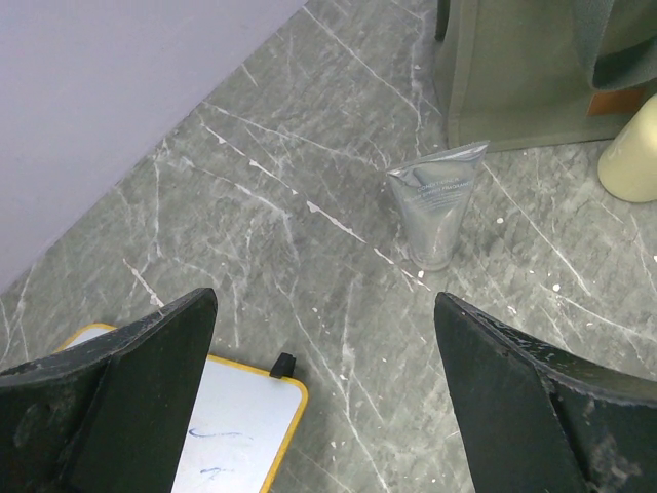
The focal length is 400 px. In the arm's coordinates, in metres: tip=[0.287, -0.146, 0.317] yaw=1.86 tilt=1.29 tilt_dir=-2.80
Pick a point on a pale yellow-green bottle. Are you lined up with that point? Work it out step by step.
Pale yellow-green bottle: at (628, 163)
Where the gripper would land if it went straight down: (391, 383)
Gap right in the picture ≈ 0.260 m
Gap up in the picture ≈ 0.207 m
Picture right, in the arm's axes = (cos(yaw), sin(yaw)) = (cos(1.86), sin(1.86)) = (-0.285, 0.958)
Picture up, in the arm's axes = (-sin(yaw), cos(yaw)) = (-0.958, -0.285)
Move = gap right · picture right + gap up · picture up = 0.260 · (-0.285, 0.958) + 0.207 · (-0.958, -0.285) = (-0.272, 0.190) m
New position = tip + move = (0.287, -0.146) + (-0.272, 0.190) = (0.015, 0.044) m
Distance to move = √((-0.272)² + 0.190²) = 0.332 m
Lined up (within 0.02 m)? 0.332 ≥ 0.02, so no
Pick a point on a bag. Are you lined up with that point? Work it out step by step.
Bag: at (535, 72)
Where the gripper would land if it went straight down: (391, 383)
Gap right in the picture ≈ 0.168 m
Gap up in the picture ≈ 0.280 m
Picture right, in the arm's axes = (cos(yaw), sin(yaw)) = (cos(1.86), sin(1.86)) = (-0.285, 0.958)
Picture up, in the arm's axes = (-sin(yaw), cos(yaw)) = (-0.958, -0.285)
Move = gap right · picture right + gap up · picture up = 0.168 · (-0.285, 0.958) + 0.280 · (-0.958, -0.285) = (-0.316, 0.081) m
New position = tip + move = (0.287, -0.146) + (-0.316, 0.081) = (-0.029, -0.065) m
Distance to move = √((-0.316)² + 0.081²) = 0.326 m
Lined up (within 0.02 m)? 0.326 ≥ 0.02, so no
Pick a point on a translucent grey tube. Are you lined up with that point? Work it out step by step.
Translucent grey tube: at (432, 187)
Where the gripper would land if it went straight down: (391, 383)
Gap right in the picture ≈ 0.051 m
Gap up in the picture ≈ 0.129 m
Picture right, in the arm's axes = (cos(yaw), sin(yaw)) = (cos(1.86), sin(1.86)) = (-0.285, 0.958)
Picture up, in the arm's axes = (-sin(yaw), cos(yaw)) = (-0.958, -0.285)
Move = gap right · picture right + gap up · picture up = 0.051 · (-0.285, 0.958) + 0.129 · (-0.958, -0.285) = (-0.138, 0.012) m
New position = tip + move = (0.287, -0.146) + (-0.138, 0.012) = (0.149, -0.134) m
Distance to move = √((-0.138)² + 0.012²) = 0.139 m
Lined up (within 0.02 m)? 0.139 ≥ 0.02, so no
